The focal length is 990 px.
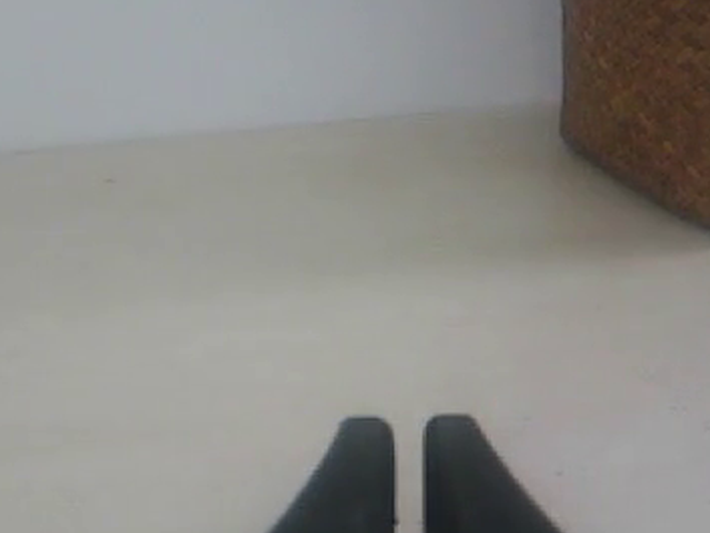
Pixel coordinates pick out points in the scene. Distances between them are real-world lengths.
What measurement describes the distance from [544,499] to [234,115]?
0.389 m

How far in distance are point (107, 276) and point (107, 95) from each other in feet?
0.581

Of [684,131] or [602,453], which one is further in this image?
[684,131]

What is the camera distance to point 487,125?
0.663 metres

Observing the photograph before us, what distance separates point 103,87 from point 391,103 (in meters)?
0.190

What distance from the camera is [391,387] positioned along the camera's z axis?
435mm

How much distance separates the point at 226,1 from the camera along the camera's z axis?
0.632 metres

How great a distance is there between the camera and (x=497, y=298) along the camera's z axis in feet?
1.598

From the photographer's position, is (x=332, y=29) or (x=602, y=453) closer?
(x=602, y=453)

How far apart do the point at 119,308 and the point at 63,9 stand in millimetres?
226

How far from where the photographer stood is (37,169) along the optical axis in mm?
647

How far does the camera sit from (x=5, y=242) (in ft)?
1.862

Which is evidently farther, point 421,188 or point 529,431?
point 421,188

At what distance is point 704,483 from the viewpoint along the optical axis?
1.225 feet

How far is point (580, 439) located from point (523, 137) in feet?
0.955

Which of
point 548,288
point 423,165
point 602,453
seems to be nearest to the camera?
point 602,453

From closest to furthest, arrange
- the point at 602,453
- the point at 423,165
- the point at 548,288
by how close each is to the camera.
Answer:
the point at 602,453
the point at 548,288
the point at 423,165

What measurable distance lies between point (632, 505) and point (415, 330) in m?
0.140

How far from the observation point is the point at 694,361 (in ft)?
1.428

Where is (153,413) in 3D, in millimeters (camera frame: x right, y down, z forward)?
(-86, 63, 431)

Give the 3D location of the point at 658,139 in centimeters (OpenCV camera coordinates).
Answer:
(16.2, -6.8, 52.1)

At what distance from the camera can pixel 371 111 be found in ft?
2.245

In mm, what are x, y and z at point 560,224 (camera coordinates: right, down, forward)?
(114, -24, 546)
